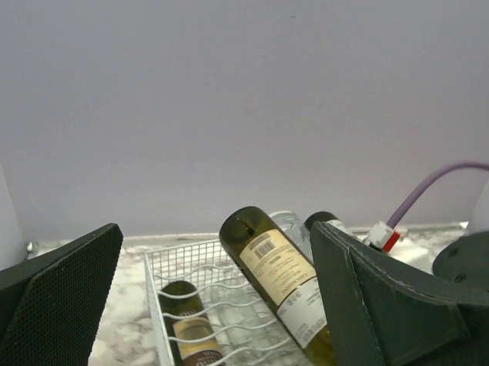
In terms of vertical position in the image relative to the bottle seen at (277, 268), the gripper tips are further up.
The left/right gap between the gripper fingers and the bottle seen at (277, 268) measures 5.9 centimetres to the right.
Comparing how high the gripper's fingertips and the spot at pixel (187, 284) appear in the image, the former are higher.
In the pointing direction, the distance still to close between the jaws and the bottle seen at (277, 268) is 8.9 centimetres.
